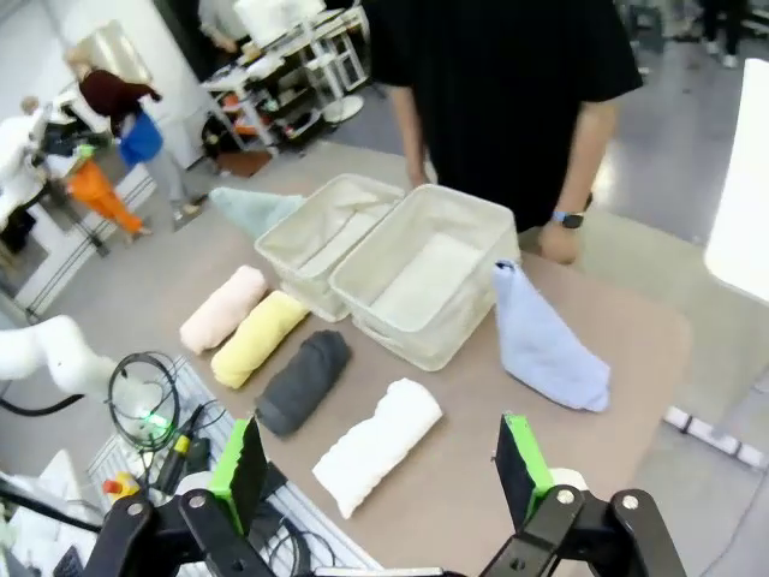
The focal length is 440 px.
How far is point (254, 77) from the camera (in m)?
2.834
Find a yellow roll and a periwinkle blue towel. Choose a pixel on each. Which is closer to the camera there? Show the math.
Yellow roll: pixel (279, 313), depth ~ 85.5 cm
Periwinkle blue towel: pixel (543, 354), depth ~ 59.3 cm
Compare the depths: 59.3 < 85.5
Answer: periwinkle blue towel
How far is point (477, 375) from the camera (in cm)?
69.9
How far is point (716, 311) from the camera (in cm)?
145.8
